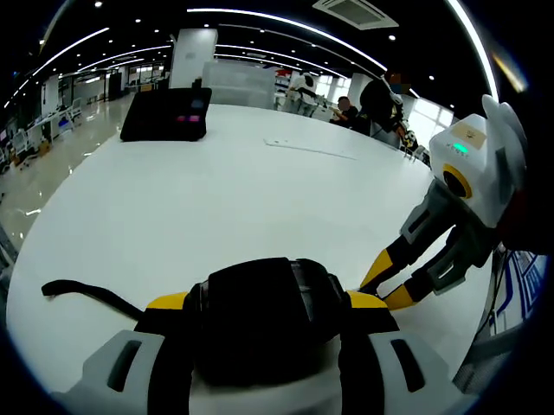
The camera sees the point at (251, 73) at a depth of 91 cm.
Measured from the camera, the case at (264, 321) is 6 cm away.
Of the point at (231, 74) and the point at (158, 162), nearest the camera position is the point at (158, 162).
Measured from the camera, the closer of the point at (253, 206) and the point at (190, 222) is the point at (190, 222).
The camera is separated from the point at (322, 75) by 518 cm.
